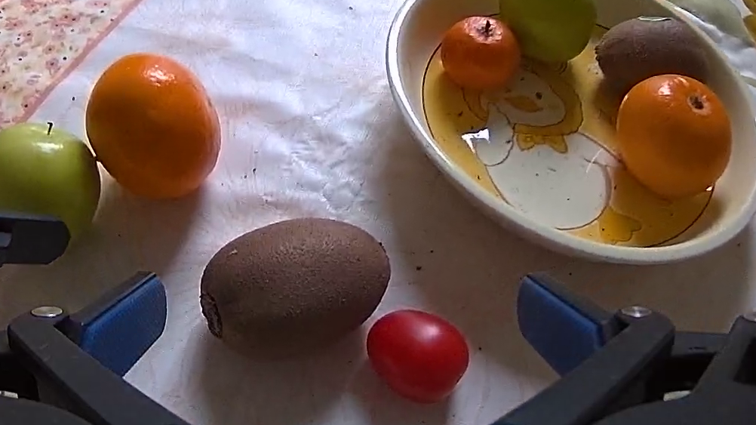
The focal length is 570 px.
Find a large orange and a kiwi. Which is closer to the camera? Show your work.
Large orange: at (152, 118), depth ≈ 20.6 cm
Kiwi: at (286, 288), depth ≈ 17.7 cm
Comparison: 17.7 < 20.6
Answer: kiwi
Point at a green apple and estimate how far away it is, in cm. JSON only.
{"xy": [546, 6], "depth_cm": 26.4}
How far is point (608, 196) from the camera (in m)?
0.236
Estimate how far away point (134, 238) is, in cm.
22.6
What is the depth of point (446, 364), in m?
0.174
